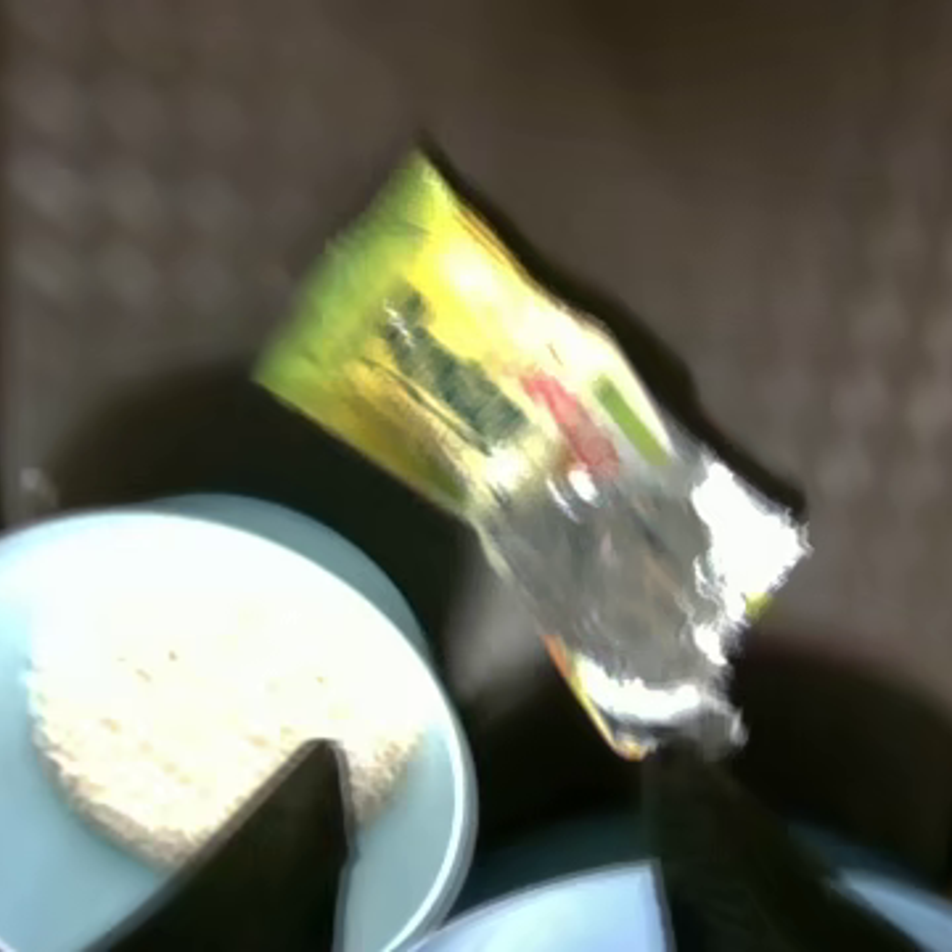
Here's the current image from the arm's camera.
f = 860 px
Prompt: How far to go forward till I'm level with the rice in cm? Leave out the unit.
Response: 9.0

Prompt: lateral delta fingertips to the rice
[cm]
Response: left by 7.6

